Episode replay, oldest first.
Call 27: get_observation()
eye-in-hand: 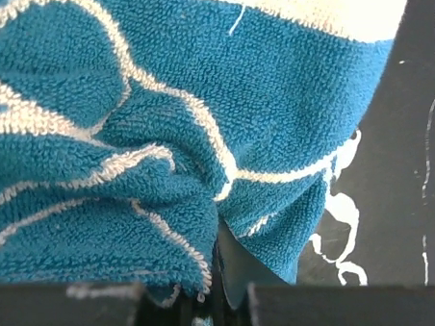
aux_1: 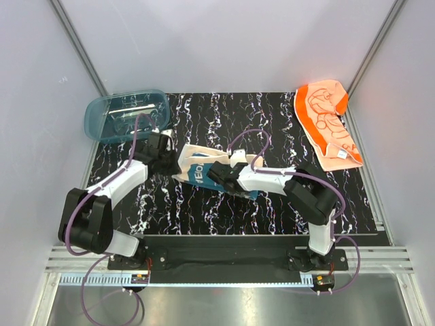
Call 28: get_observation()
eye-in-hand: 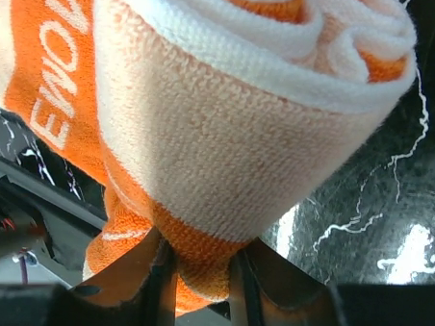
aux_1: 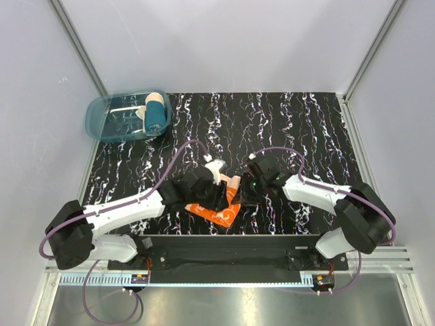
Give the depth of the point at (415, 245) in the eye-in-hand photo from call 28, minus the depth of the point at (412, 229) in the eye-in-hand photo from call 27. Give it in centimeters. -4.6 cm.
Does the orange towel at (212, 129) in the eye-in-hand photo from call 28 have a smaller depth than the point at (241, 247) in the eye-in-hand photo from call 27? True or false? True.
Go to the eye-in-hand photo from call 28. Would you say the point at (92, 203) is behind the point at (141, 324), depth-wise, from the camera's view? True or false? True.
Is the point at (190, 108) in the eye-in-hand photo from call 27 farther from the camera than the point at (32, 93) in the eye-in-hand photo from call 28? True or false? False.
